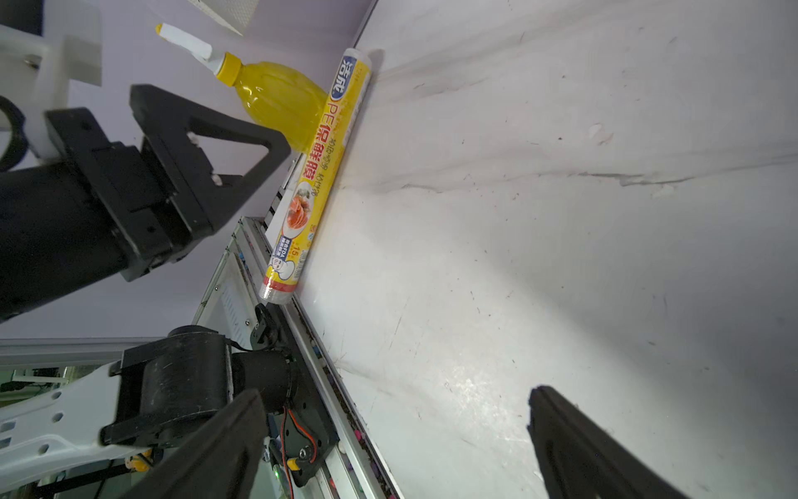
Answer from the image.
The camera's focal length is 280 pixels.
lateral gap from the fingertips to the yellow spray bottle at pixel 281,97: left by 142 mm
the yellow spray bottle at pixel 281,97 forward distance from tips along the approach axis: 317 mm
Cam view up-or-down from the gripper's centerline for the yellow spray bottle at pixel 281,97: up
